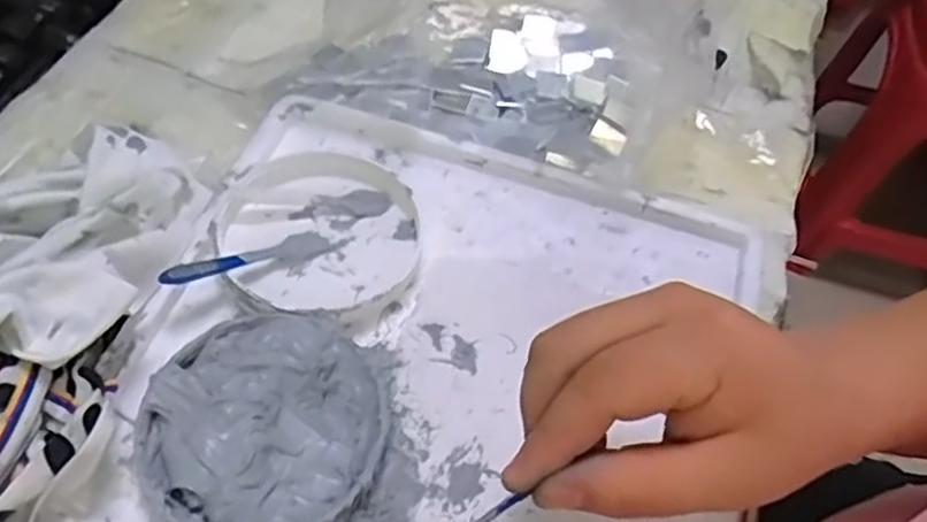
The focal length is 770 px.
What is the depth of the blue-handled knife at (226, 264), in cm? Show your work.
Edge pixels: (157, 279), (353, 237)
Real size across the view: about 9.5 cm
Size in the image = sqrt((353 - 157)^2 + (279 - 237)^2) = 200 px
Distance from the camera = focal length * real size / size in the image = 770 * 9.5 / 200 = 36.6 cm
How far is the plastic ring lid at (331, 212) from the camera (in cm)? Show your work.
Edge pixels: (213, 237), (420, 237)
Real size across the view: about 10.2 cm
Size in the image = 420 - 213 = 207 px
Distance from the camera = focal length * real size / size in the image = 770 * 10.2 / 207 = 37.9 cm
